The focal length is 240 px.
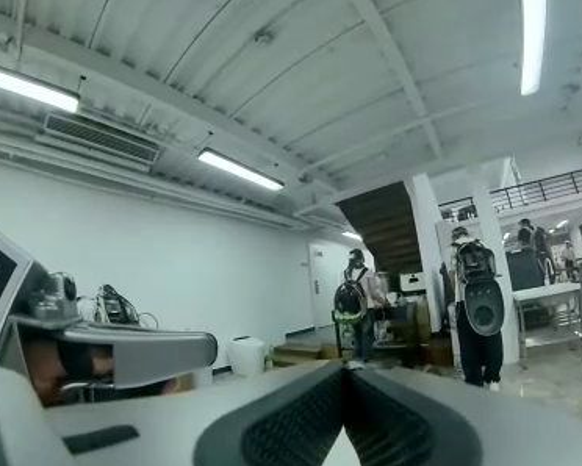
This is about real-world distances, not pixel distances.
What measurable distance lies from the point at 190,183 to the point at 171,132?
48.54 inches

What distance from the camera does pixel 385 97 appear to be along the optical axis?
2016 mm

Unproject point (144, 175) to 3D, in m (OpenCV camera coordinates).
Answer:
(-1.790, -0.683, 2.722)

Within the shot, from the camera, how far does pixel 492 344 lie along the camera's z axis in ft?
4.568

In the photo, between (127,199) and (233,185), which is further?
(233,185)

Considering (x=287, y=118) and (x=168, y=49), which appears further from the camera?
(x=287, y=118)

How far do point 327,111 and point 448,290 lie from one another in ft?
8.914

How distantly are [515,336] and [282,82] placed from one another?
3513mm

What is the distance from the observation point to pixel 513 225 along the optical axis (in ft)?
15.563

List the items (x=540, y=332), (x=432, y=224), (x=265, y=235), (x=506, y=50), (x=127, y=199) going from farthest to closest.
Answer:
(x=265, y=235) → (x=432, y=224) → (x=127, y=199) → (x=540, y=332) → (x=506, y=50)

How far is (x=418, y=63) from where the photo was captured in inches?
61.76

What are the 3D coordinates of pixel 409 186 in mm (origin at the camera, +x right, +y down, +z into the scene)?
(1752, -717, 3215)

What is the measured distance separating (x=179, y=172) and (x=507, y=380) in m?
4.629

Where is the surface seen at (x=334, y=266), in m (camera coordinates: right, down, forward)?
(1.018, 0.812, 5.557)

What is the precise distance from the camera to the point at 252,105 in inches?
85.70

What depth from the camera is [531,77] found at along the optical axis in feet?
3.470

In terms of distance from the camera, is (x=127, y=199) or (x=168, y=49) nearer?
(x=168, y=49)

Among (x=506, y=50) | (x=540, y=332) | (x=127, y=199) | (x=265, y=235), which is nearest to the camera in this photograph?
(x=506, y=50)

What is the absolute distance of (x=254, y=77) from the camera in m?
1.852

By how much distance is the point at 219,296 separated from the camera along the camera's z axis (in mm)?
3621

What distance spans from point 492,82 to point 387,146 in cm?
145.3

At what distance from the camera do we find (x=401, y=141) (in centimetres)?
266.5

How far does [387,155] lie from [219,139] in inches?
85.43
